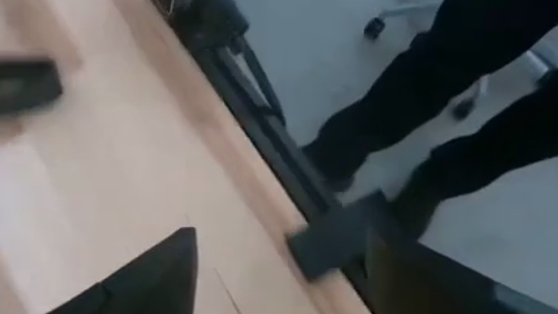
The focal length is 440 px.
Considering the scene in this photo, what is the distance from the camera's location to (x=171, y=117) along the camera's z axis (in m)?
0.234

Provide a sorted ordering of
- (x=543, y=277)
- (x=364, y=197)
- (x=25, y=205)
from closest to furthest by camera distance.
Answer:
1. (x=25, y=205)
2. (x=364, y=197)
3. (x=543, y=277)

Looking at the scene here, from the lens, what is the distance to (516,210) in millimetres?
1336

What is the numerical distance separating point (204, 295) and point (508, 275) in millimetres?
1256

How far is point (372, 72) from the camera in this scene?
145.5cm

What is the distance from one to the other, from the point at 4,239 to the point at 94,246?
3.9 centimetres

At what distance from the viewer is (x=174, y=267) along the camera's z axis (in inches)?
3.16

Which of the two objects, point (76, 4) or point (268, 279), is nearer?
point (268, 279)

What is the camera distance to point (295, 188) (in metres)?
0.232

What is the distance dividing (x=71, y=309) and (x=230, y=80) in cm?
20.2

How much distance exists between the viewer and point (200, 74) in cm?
25.1

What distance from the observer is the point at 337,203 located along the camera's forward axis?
0.764ft

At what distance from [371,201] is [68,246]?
5.83 inches

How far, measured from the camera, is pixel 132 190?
0.689ft

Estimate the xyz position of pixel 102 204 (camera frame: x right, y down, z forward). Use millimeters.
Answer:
(-84, 23, 203)

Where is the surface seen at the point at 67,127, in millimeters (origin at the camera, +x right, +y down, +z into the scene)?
(-108, -15, 217)

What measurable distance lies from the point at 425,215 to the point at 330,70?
1.740 feet

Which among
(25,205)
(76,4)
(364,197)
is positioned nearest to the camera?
(25,205)

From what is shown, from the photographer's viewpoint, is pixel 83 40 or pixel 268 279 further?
pixel 83 40

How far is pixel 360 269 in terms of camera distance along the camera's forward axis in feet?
0.714

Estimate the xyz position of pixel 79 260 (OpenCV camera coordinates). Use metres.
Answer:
(-0.089, 0.046, 0.189)

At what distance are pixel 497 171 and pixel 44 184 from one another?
1.078 metres

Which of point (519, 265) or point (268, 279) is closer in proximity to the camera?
point (268, 279)
